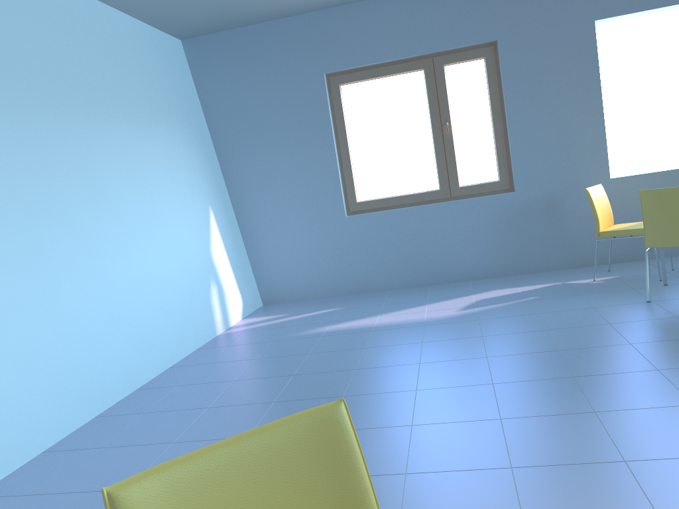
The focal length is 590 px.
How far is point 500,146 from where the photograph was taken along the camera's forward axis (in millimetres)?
5006

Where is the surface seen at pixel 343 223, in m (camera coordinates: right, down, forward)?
(0.03, -0.28, 5.28)

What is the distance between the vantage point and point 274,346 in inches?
157

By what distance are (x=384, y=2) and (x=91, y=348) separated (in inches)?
142

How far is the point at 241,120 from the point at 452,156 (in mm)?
1909

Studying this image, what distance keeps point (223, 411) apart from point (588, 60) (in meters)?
3.94

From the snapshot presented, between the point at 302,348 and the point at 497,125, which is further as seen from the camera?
the point at 497,125

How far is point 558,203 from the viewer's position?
4.94m

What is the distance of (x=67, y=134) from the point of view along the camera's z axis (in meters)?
3.29

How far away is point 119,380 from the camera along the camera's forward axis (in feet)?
11.0

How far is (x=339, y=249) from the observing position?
532cm

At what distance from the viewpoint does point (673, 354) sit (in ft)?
8.94

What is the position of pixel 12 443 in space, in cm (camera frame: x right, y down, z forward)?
(-143, 83, 257)

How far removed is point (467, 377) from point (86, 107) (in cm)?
271

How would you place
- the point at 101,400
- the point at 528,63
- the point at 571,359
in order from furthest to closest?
the point at 528,63, the point at 101,400, the point at 571,359

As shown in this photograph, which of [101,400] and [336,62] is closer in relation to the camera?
[101,400]

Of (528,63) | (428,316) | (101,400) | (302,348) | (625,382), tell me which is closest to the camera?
(625,382)

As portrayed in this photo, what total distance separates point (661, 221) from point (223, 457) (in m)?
3.49

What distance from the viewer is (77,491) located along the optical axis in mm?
2273

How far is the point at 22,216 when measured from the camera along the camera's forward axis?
279 cm

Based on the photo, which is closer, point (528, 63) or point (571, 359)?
point (571, 359)

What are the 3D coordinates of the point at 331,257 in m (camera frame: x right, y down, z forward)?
(-0.08, 0.03, 5.35)

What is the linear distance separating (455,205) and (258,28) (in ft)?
7.61
